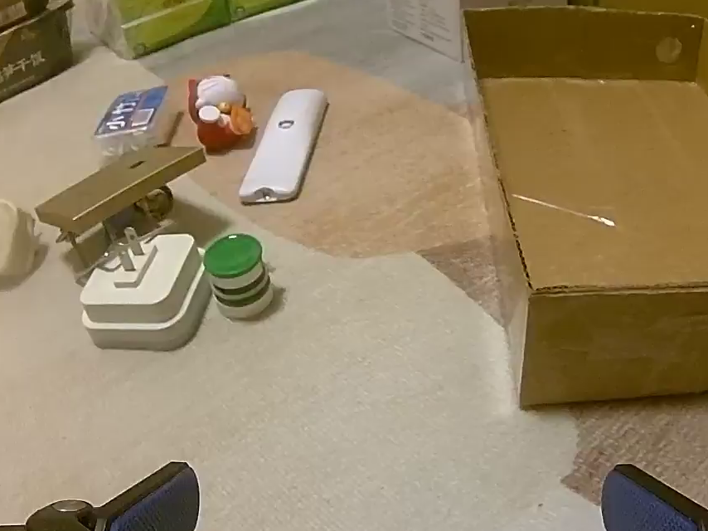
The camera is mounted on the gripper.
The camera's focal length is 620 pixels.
**Question:** How far apart, point to point, are the bed located at column 320, row 411 and the cardboard tray located at column 693, row 328 (meters)? Number only.
**Answer:** 0.158

**Question:** Jaw opening for the green-lidded jar located at column 237, row 278 (meters)? Number only.
**Answer:** 0.029

**Question:** Work out how long the green-lidded jar located at column 237, row 278 is. (Unit: meters) Number only.
**Answer:** 0.043

